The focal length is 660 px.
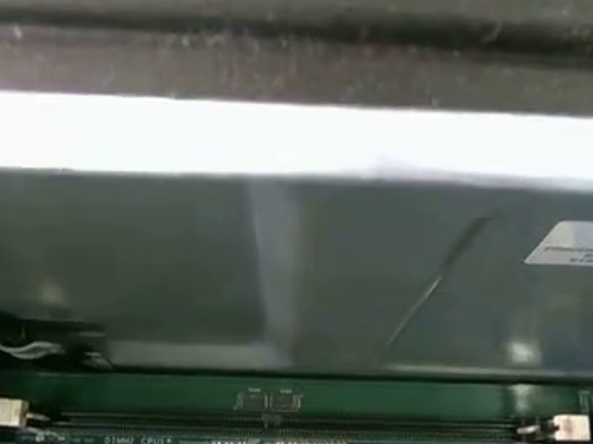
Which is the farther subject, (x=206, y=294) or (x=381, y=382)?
(x=381, y=382)

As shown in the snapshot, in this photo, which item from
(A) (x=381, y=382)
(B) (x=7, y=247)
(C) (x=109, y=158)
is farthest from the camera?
(A) (x=381, y=382)

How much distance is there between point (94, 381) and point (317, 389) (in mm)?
61

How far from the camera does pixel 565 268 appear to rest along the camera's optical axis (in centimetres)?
9.6

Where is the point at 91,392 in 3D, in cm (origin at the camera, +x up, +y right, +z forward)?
(-4.7, -5.6, 18.1)

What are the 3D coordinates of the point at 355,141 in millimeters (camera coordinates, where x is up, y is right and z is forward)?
(5, 4, 43)

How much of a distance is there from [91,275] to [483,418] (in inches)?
4.51

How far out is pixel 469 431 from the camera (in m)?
0.176

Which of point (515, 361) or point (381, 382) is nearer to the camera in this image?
point (515, 361)

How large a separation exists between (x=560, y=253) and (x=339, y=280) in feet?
0.112

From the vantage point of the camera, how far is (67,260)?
11.3 centimetres

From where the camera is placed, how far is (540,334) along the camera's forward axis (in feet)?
0.446

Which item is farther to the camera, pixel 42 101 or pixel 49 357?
pixel 49 357

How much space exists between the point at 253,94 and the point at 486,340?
11.3 cm

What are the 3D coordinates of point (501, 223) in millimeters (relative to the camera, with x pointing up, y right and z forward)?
(0, 26, 81)

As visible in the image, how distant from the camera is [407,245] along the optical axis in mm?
91

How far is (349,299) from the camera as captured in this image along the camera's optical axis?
115 mm

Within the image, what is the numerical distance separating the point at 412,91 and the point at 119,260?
78mm

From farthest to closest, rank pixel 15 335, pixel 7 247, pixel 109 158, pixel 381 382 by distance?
pixel 381 382 > pixel 15 335 > pixel 7 247 > pixel 109 158

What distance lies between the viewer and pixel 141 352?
0.177 metres

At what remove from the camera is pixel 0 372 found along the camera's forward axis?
18.3 centimetres

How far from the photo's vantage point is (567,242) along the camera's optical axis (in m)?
0.086

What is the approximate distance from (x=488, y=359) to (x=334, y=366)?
0.039m
